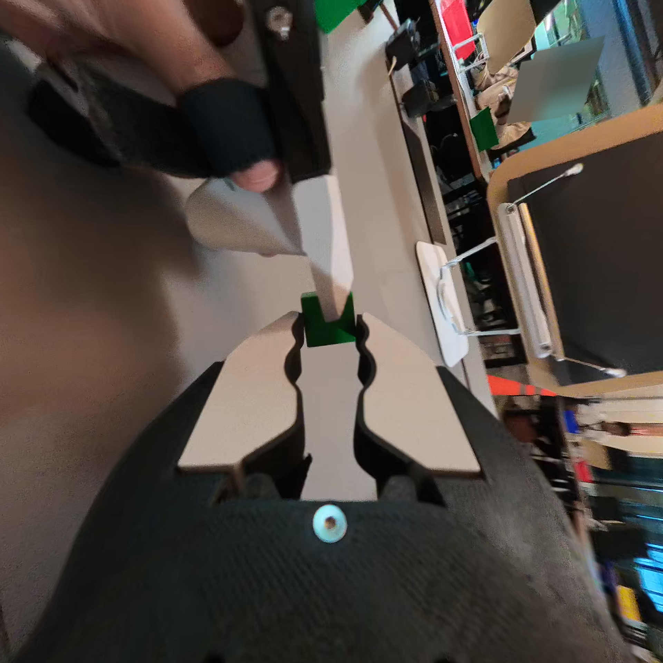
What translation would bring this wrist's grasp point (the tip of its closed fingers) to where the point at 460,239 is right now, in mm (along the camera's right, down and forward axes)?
(1043, -734, 2104)

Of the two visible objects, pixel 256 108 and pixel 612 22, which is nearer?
pixel 256 108

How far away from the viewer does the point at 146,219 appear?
0.502 ft

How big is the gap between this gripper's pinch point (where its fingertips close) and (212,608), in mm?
116

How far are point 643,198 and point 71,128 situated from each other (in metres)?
0.55

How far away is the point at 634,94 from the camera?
4.46 meters

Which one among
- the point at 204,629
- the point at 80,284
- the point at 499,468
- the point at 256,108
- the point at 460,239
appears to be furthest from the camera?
the point at 460,239

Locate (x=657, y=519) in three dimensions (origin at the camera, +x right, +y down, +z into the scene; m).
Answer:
(5.384, 3.109, 4.591)

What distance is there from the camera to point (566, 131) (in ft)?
13.03

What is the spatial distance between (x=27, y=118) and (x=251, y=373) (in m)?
0.16

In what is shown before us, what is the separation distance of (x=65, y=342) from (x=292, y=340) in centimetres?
9.9

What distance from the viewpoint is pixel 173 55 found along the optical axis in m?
0.08

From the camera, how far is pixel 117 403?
0.419ft

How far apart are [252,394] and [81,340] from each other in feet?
0.32

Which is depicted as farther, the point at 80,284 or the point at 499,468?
the point at 80,284

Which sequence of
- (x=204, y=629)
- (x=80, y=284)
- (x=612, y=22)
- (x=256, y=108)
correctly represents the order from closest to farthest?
1. (x=204, y=629)
2. (x=256, y=108)
3. (x=80, y=284)
4. (x=612, y=22)

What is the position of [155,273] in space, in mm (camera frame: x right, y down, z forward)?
(-95, -31, 151)

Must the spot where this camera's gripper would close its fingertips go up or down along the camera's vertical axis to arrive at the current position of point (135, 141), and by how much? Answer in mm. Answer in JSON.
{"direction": "up", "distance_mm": 49}

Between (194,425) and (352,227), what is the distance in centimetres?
29.3

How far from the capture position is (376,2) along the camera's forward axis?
489 millimetres

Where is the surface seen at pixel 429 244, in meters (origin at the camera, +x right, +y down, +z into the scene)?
(0.181, -0.160, 0.513)

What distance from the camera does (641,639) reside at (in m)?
2.11

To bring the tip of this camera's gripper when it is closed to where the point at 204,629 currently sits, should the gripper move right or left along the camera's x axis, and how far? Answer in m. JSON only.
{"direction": "left", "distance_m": 0.017}

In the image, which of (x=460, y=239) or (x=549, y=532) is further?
(x=460, y=239)

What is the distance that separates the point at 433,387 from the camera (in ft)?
0.28

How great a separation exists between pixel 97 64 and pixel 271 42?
0.06 meters

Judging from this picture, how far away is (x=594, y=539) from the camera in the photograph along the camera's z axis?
2.34 m
